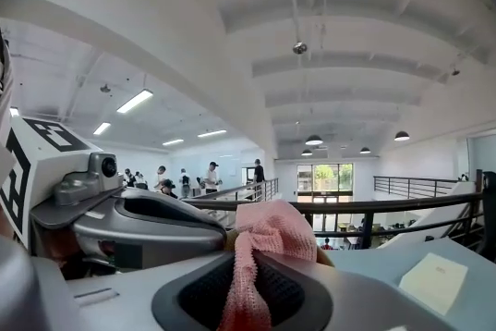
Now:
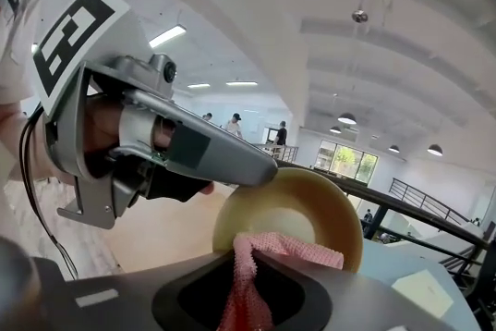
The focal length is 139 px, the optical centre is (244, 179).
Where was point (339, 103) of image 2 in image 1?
[303, 128]
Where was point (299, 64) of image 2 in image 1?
[258, 105]
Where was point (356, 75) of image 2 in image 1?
[310, 100]
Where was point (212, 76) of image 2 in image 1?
[185, 131]
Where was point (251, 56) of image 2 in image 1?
[214, 110]
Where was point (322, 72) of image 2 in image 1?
[280, 106]
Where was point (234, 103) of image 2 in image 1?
[208, 152]
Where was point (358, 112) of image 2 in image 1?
[322, 130]
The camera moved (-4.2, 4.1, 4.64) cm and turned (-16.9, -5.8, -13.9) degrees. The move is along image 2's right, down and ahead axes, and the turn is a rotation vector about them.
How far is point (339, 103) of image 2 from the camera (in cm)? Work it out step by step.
Same point in image 1: (303, 128)
Lens distortion: too large to triangulate
Depth by eye ≈ 486.0 cm
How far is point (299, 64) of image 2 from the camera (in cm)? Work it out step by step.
Same point in image 1: (258, 105)
Lens distortion: too large to triangulate
Depth by eye ≈ 282.8 cm
